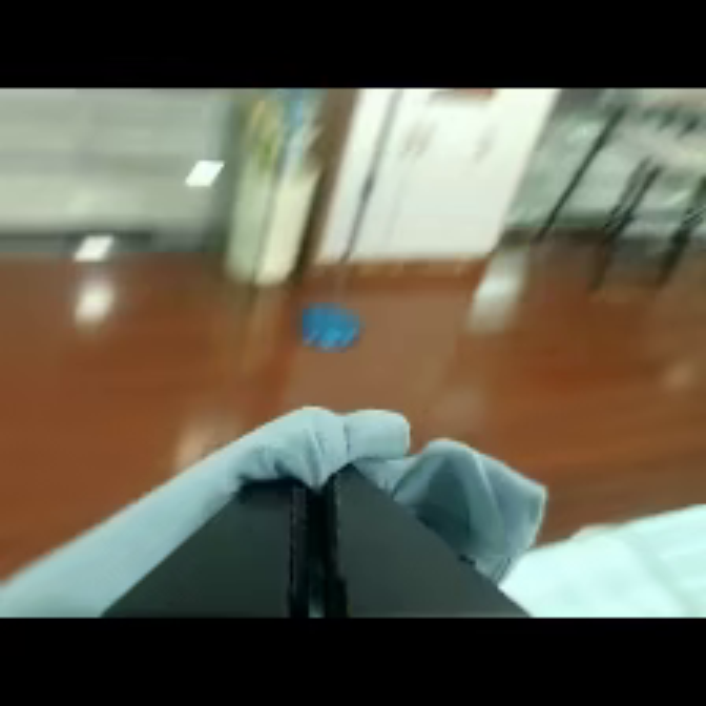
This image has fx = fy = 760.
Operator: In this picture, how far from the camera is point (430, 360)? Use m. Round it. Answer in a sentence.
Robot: I'd say 1.9 m.
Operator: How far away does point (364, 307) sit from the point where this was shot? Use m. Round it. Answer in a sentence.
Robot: Its depth is about 2.0 m.
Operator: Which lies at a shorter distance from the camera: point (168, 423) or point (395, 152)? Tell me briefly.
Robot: Point (168, 423), by the look of it.
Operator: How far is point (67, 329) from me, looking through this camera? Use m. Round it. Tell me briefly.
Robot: Close to 1.7 m.
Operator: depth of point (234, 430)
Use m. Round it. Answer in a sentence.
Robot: It's about 1.5 m away.
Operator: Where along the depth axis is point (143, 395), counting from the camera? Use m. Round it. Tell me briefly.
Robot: Somewhere near 1.5 m.
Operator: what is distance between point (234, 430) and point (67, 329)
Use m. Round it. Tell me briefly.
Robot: ~0.5 m
